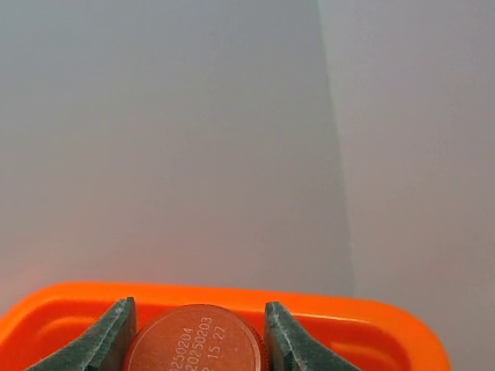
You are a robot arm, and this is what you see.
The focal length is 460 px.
What's the approach-axis offset to the orange bin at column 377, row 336 from the fingertips in inches? Reply in plain English.
Answer:
Roughly 2 inches ahead of the tips.
Relative to the hand, does the orange bin fall on the left or right? Reply in plain English.
Answer:
Going by the photo, right.
does the bottle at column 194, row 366 fall within 0.9 inches of gripper tips
Answer:
no
